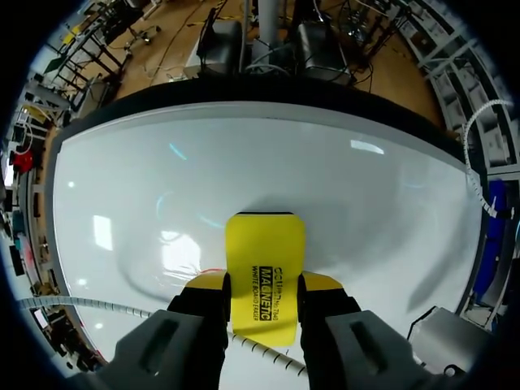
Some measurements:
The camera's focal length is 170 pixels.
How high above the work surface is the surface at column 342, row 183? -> It's 0.0 cm up.
